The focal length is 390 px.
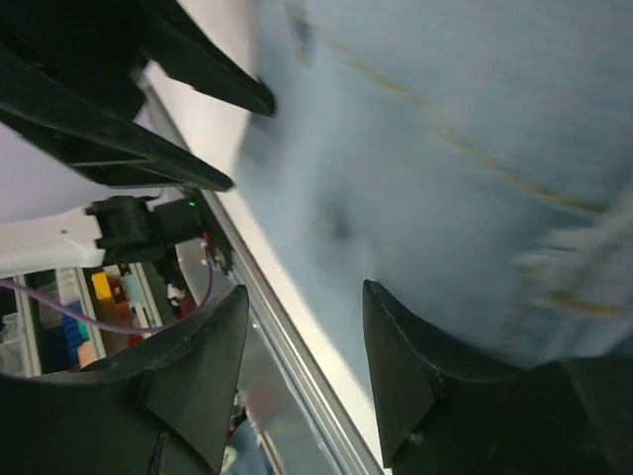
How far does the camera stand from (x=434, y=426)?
6.2cm

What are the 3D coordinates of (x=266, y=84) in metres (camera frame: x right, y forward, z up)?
(-0.030, 0.212, 0.085)

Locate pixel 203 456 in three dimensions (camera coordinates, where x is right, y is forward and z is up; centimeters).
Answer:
(-2.7, 9.1, -4.9)

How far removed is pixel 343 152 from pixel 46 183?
2.405ft

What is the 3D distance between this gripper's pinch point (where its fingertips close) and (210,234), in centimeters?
43.7

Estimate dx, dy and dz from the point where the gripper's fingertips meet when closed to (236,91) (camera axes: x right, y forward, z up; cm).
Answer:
(-3.8, 5.1, 9.6)

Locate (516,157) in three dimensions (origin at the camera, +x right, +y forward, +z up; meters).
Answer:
(0.047, 0.096, 0.021)

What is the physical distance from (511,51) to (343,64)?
72 millimetres

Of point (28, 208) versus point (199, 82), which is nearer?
point (199, 82)

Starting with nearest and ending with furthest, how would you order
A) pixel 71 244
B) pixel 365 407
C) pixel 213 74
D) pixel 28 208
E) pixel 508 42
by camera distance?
pixel 508 42 < pixel 213 74 < pixel 365 407 < pixel 71 244 < pixel 28 208

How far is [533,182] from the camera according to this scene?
0.09m

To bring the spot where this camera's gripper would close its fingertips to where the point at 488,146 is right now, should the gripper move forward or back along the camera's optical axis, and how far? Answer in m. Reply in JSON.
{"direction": "back", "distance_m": 0.047}

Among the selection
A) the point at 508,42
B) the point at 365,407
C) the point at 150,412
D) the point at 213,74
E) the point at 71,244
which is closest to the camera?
the point at 150,412

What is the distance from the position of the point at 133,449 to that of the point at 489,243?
95 millimetres

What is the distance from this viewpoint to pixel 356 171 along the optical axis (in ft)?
0.53

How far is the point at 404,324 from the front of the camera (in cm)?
10.1

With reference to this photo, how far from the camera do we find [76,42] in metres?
0.18

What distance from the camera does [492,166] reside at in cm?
10.2

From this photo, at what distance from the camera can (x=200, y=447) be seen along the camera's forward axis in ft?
0.29

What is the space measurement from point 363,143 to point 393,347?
85mm

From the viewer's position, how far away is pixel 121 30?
198 mm

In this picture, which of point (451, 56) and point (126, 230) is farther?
point (126, 230)

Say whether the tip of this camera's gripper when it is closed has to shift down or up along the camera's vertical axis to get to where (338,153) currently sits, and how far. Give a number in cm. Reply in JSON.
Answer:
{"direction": "up", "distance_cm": 5.7}

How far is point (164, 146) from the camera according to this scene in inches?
6.98

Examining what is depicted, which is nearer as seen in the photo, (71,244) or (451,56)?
(451,56)

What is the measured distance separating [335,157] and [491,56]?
8.5 centimetres

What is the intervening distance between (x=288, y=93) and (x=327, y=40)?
4.6 centimetres
